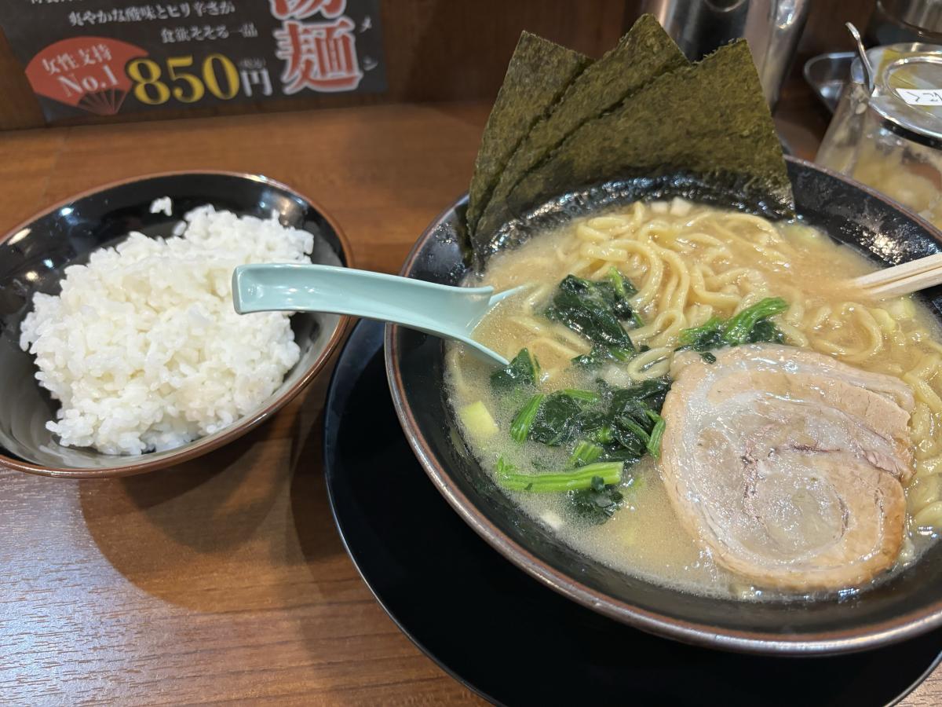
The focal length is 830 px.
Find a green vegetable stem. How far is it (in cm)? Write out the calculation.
Position in the image: (559, 478)
Opposite edges: (498, 481), (621, 474)
Size in pixels = √((621 − 498)² + (481 − 474)²) = 123 px
Actual size ≈ 4.1 cm
Depth = focal length × actual size / size in pixels = 830 × 4.1 / 123 = 27.7 cm
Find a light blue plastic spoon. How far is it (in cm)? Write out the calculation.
Position in the image: (368, 297)
Opposite edges: (232, 280), (523, 288)
Size in pixels = √((523 − 232)² + (288 − 280)²) = 291 px
Actual size ≈ 9.9 cm
Depth = focal length × actual size / size in pixels = 830 × 9.9 / 291 = 28.2 cm
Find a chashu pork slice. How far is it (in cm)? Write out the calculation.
Position in the image: (788, 465)
Opposite edges: (675, 378), (898, 547)
Size in pixels = √((898 − 675)² + (547 − 378)²) = 280 px
Actual size ≈ 9.2 cm
Depth = focal length × actual size / size in pixels = 830 × 9.2 / 280 = 27.3 cm
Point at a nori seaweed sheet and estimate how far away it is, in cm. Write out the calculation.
Position in the image: (674, 136)
Opposite edges: (508, 198), (771, 116)
Size in pixels = √((771 − 508)² + (198 − 116)²) = 275 px
Actual size ≈ 11.4 cm
Depth = focal length × actual size / size in pixels = 830 × 11.4 / 275 = 34.4 cm
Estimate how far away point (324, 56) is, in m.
0.47
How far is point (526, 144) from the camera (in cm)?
33.1
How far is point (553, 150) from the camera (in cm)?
34.2
